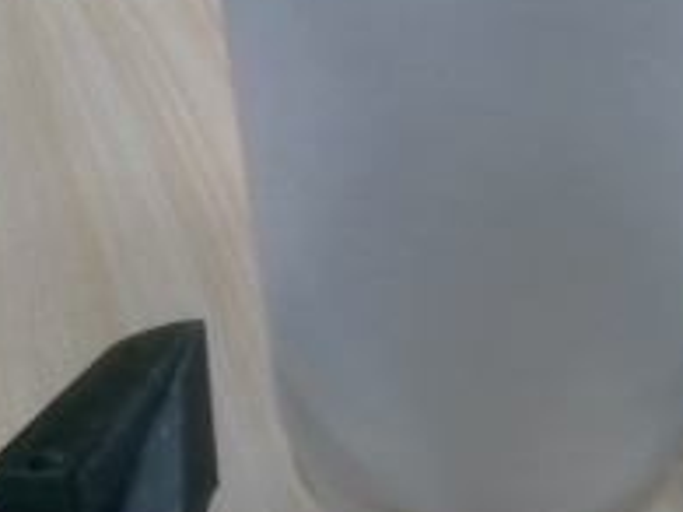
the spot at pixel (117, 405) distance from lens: 74 mm.
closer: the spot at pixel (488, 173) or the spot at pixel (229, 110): The spot at pixel (488, 173).
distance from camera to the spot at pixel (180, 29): 309 mm.
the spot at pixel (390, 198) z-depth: 68 mm.
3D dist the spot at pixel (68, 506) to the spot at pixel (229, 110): 217 mm.
